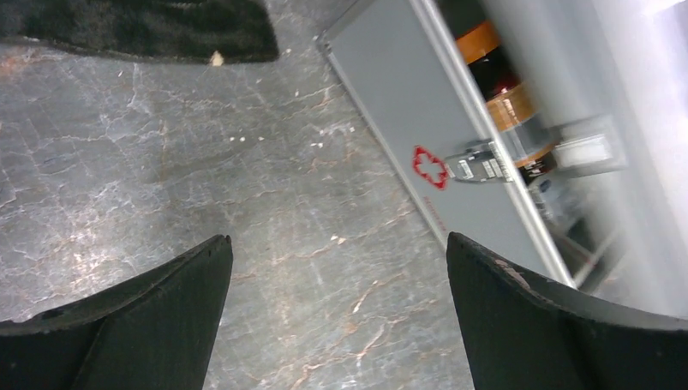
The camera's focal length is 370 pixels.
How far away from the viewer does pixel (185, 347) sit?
Its depth is about 103 millimetres.
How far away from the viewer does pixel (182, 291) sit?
Its depth is about 102 millimetres.
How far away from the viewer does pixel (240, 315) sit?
Its depth is about 267 millimetres.
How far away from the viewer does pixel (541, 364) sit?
Its depth is about 78 millimetres.
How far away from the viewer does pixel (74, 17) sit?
Its depth is about 216 millimetres.
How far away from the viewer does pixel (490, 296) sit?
Its depth is about 105 millimetres.
